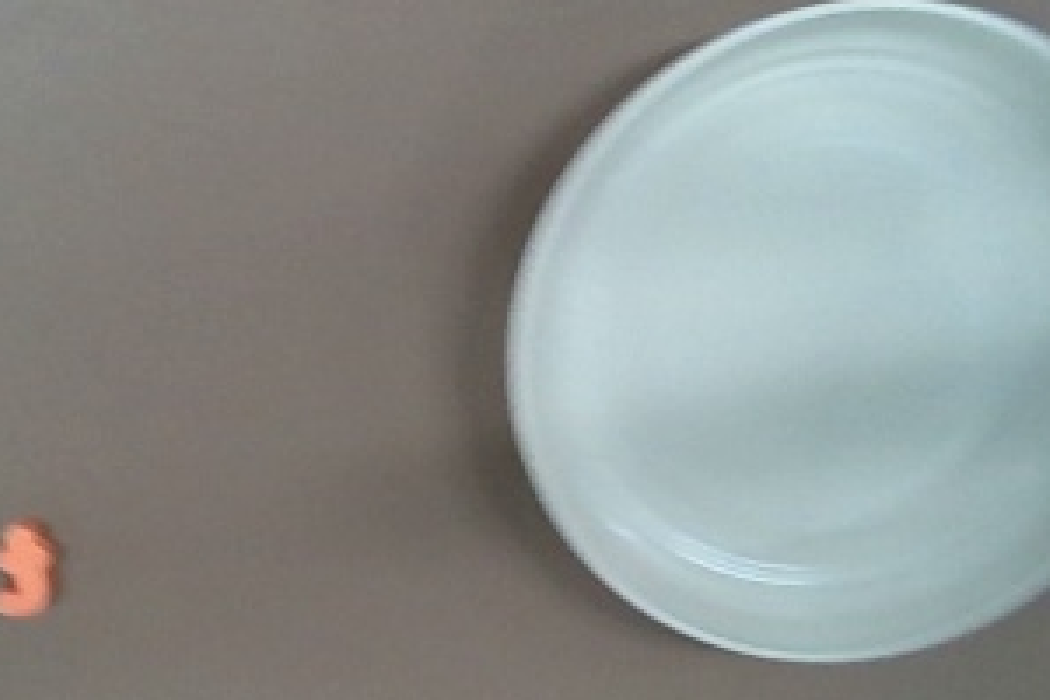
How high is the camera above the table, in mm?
403
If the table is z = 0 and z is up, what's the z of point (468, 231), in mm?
0
